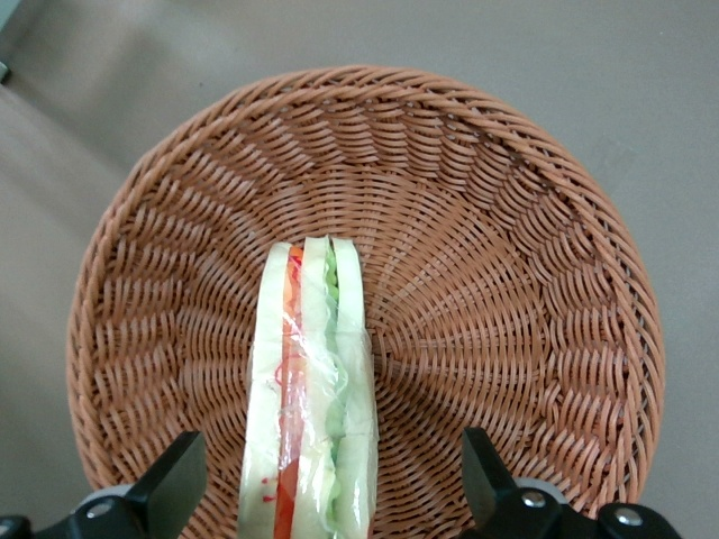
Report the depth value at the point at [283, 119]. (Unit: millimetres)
225mm

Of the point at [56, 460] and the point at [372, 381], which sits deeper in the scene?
The point at [56, 460]

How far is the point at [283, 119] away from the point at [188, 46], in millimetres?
113mm

